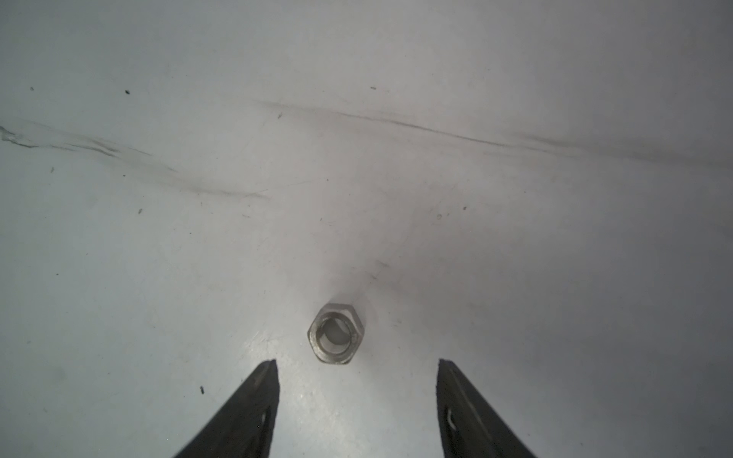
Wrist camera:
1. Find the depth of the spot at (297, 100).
about 14.1 cm
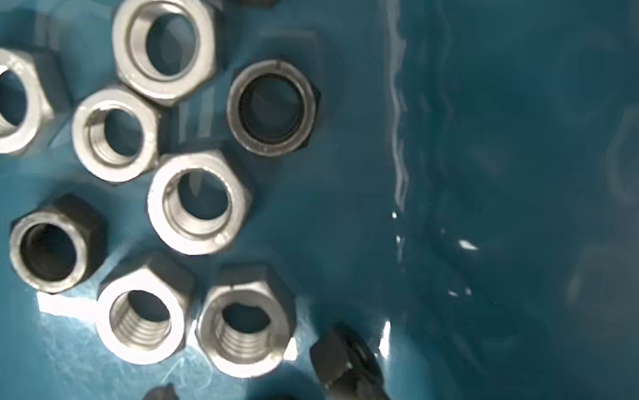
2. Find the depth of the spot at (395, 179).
about 10.9 cm
